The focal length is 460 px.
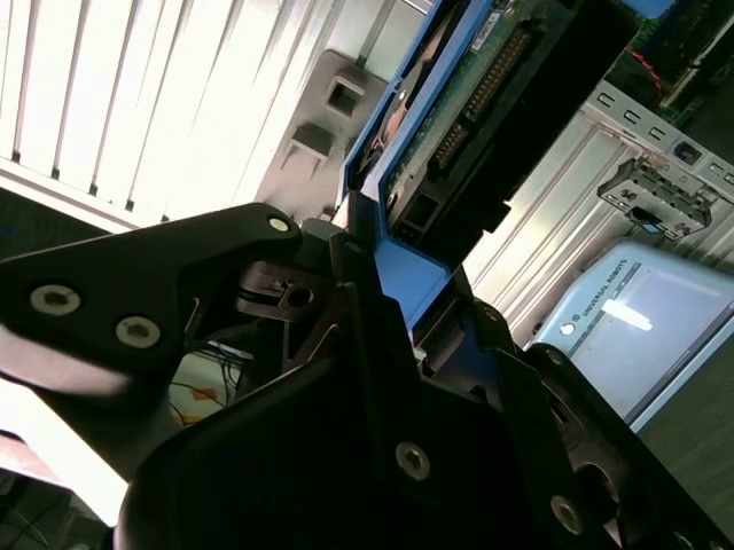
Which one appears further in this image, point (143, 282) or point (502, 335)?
point (502, 335)

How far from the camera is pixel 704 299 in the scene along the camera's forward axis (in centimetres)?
53.3

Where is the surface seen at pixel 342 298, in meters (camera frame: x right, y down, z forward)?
(-0.005, 0.006, 0.096)

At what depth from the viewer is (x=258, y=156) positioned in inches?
18.58

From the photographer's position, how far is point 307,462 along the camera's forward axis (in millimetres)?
65

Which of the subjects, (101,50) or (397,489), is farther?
(101,50)

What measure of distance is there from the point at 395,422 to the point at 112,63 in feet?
1.590

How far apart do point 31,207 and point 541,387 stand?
1698 mm

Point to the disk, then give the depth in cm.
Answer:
(482, 103), 11.8 cm

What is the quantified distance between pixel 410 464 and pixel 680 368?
0.667 metres

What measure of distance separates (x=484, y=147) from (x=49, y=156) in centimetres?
51.5

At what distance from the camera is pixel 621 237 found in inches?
20.06

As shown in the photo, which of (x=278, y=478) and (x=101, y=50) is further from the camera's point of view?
(x=101, y=50)

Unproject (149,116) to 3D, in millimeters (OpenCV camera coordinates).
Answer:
(-216, -156, 451)

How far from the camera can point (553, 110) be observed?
11.3cm

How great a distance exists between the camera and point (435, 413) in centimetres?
8.3

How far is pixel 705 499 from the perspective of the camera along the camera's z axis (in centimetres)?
217.5

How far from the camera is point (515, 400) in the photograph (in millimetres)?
90
